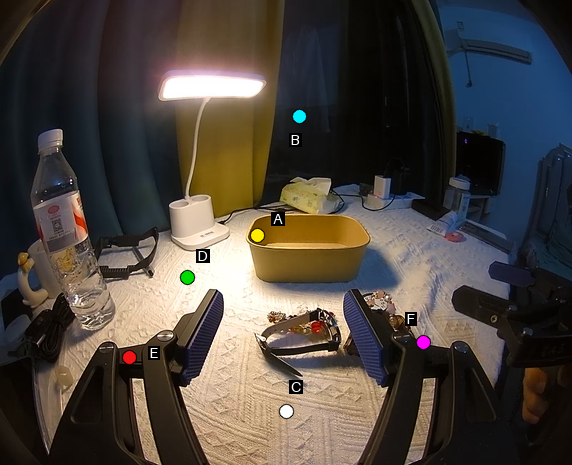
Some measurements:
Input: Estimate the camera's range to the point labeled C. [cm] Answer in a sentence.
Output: That's 12.8 cm.
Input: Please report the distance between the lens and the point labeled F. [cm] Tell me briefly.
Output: 17.5 cm from the camera.
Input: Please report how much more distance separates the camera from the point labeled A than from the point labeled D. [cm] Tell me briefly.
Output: Around 5.3 cm, I think.
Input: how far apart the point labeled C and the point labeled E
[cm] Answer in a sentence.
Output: The distance is about 12.7 cm.
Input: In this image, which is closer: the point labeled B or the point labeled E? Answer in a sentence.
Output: Pretty sure it's the point labeled E.
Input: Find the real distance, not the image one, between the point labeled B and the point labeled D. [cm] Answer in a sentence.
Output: They're about 67.3 cm apart.
